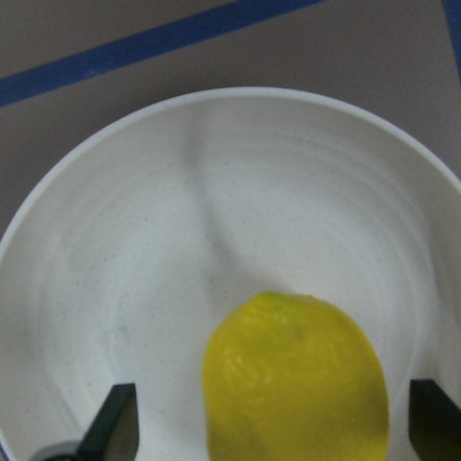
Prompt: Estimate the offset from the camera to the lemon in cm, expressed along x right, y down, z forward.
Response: (1.8, 4.8, 13.3)

